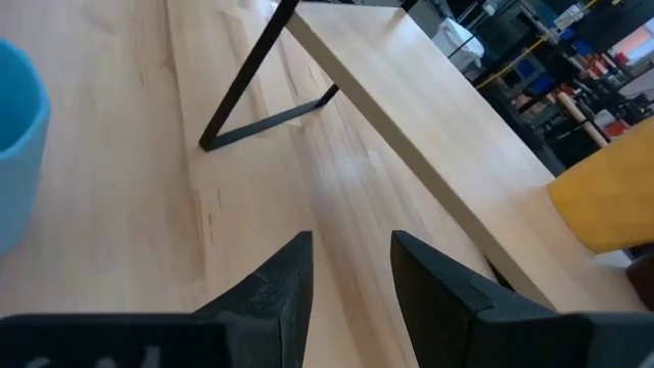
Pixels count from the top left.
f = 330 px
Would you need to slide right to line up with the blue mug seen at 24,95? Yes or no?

no

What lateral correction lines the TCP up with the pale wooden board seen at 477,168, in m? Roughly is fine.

right 0.10 m

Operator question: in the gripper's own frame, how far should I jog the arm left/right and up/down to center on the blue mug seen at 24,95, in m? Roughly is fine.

left 0.14 m; up 0.04 m

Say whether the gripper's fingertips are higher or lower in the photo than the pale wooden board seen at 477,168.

lower

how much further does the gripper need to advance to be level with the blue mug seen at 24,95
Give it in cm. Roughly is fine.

about 5 cm

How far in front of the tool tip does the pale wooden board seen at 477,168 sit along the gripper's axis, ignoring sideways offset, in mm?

about 123 mm

